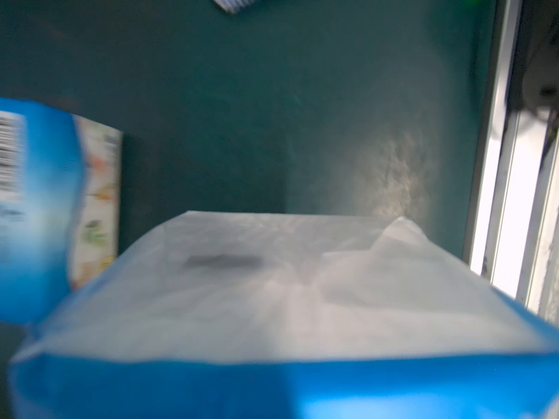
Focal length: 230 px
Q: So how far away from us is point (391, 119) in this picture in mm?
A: Its depth is about 183 millimetres.
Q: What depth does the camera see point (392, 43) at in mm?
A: Its depth is about 177 millimetres.
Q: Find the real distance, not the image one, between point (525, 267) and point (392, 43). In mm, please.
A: Roughly 197 millimetres in a straight line.
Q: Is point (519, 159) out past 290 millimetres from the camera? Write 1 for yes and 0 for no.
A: 0
